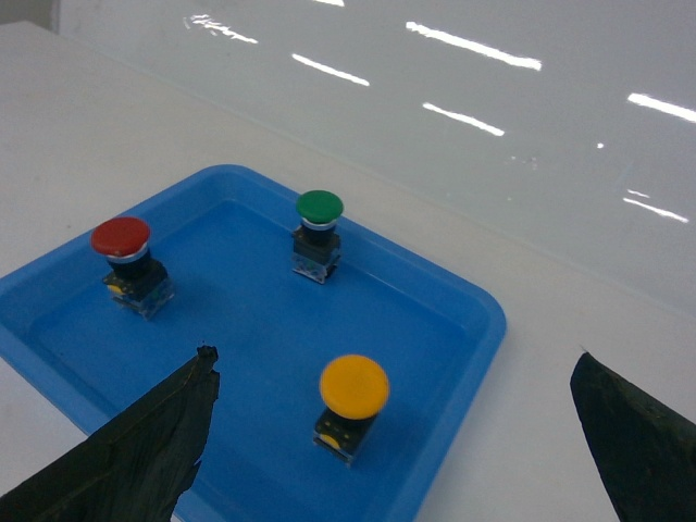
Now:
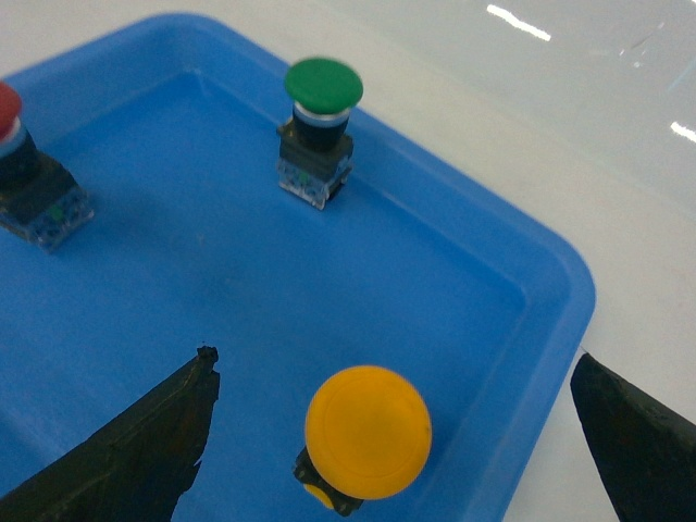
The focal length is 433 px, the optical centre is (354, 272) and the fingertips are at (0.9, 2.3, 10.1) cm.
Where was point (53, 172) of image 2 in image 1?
[157, 268]
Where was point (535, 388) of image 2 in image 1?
[464, 382]
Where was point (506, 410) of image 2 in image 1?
[445, 396]
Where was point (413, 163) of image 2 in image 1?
[382, 250]
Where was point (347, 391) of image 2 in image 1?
[341, 367]
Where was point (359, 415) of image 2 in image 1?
[348, 378]
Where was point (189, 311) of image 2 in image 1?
[239, 351]
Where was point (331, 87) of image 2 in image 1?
[324, 207]
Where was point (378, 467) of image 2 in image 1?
[360, 400]
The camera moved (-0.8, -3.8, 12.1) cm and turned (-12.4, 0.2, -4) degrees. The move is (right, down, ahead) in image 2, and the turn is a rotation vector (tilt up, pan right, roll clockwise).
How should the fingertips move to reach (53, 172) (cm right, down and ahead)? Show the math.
Match in image 1: (157, 268)
Lens distortion: small
With the camera's turn undone = (157, 268) rotated by (12.4, -0.2, 4) degrees = (153, 158)
Parallax in x = 153 - 53 = 100 px
Pixels from centre = 153 - 354 = -201 px
Depth = (focal length × move right - pixels from centre × move ahead) / parallax = (433 × (-0.8) - (-201) × 12.1) / 100 = (-346.4 - (-2432.1)) / 100 = 2085.7 / 100 = 20.9 cm
Right of the camera ≈ -14.7 cm
Down from the camera ≈ -4.9 cm
From the fingertips = (right, down, depth) - fingertips = (-14.7, -4.9, 20.9) - (0.9, 2.3, 10.1) = (-15.6, -7.2, 10.8) cm
If I closed now, would that point be between the fingertips? no
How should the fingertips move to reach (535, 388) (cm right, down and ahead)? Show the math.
Match in image 1: (464, 382)
Lens distortion: small
With the camera's turn undone = (464, 382) rotated by (12.4, -0.2, 4) degrees = (454, 293)
Parallax in y = 293 - 388 = -95 px
Pixels from centre = 293 - 272 = 21 px
Depth = (focal length × move down - pixels from centre × move ahead) / parallax = (433 × (-3.8) - 21 × 12.1) / (-95) = (-1645.4 - 254.1) / (-95) = -1899.5 / (-95) = 20.0 cm
Right of the camera = (x - centre x) × depth / focal length = (535 - 354) × 20.0 / 433 = 8.4 cm
Down from the camera = (y - centre y) × depth / focal length = (388 - 272) × 20.0 / 433 = 5.4 cm
From the fingertips = (right, down, depth) - fingertips = (8.4, 5.4, 20.0) - (0.9, 2.3, 10.1) = (7.5, 3.1, 9.9) cm
If I closed now, would that point be between the fingertips? no
